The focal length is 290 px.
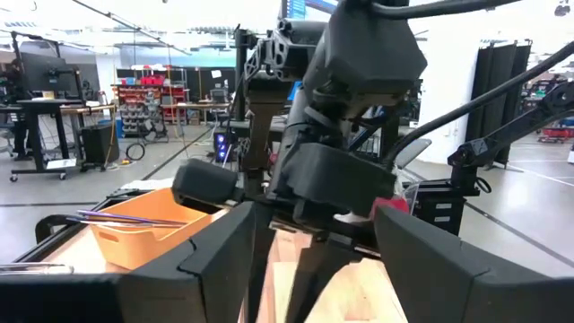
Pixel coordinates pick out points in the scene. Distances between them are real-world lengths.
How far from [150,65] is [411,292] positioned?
5350 millimetres

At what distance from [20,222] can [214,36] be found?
3.518m

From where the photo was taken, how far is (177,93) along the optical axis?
4.715 m

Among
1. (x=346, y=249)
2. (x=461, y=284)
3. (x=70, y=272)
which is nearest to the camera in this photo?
(x=461, y=284)

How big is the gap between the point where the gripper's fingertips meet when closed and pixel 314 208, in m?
0.087

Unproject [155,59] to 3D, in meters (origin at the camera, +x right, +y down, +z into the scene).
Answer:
(-2.156, -1.670, 4.643)

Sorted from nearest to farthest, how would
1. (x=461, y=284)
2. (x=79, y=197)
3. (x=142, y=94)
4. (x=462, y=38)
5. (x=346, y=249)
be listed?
(x=461, y=284) < (x=346, y=249) < (x=79, y=197) < (x=462, y=38) < (x=142, y=94)

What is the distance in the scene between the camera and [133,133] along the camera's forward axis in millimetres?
4570

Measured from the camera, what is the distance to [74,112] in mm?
3341

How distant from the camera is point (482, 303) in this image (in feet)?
0.182

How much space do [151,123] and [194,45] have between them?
1.420m

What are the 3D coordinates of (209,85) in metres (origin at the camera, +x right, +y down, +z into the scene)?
(-1.312, -1.273, 4.749)

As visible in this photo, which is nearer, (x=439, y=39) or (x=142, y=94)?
(x=439, y=39)

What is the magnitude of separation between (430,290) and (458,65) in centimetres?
400.1

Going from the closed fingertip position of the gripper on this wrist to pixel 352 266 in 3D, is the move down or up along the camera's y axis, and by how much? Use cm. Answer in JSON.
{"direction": "down", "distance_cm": 15.1}

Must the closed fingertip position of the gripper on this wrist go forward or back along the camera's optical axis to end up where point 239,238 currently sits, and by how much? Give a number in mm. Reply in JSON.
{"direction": "back", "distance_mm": 26}

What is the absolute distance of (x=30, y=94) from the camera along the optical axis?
3.206 meters

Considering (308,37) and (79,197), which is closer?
(308,37)

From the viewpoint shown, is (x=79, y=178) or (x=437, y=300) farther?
(x=79, y=178)

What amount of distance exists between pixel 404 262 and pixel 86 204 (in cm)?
309.0

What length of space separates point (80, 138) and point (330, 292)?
4027 millimetres

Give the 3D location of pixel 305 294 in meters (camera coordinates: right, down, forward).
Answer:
(0.011, 0.095, 0.209)

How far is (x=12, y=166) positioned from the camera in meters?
3.497

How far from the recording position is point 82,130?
134.98 inches

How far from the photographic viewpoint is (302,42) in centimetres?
24.9

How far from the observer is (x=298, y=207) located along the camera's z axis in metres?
0.197

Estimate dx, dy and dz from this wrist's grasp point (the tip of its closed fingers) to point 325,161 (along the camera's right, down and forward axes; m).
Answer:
(0.010, -0.020, 0.055)
